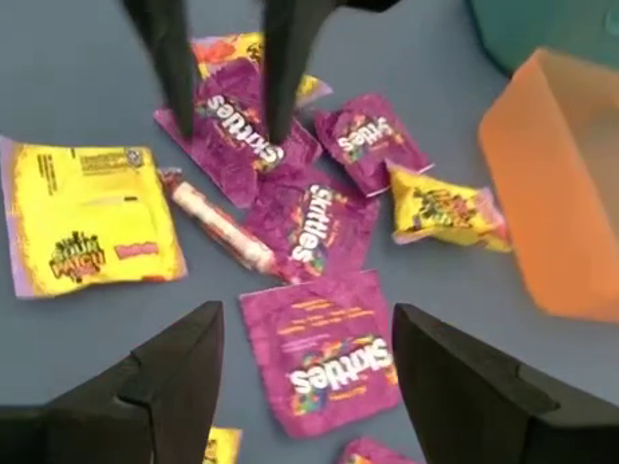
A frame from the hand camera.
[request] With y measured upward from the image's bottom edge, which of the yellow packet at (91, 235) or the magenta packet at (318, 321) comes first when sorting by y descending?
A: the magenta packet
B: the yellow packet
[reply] B
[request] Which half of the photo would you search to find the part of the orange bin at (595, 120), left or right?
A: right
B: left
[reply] A
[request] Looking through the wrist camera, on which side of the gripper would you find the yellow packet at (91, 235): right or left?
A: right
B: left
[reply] B
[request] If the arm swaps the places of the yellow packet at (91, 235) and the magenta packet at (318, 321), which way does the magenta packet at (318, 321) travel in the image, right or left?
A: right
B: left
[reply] B
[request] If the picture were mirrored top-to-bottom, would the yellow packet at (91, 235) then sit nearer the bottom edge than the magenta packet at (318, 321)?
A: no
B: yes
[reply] B
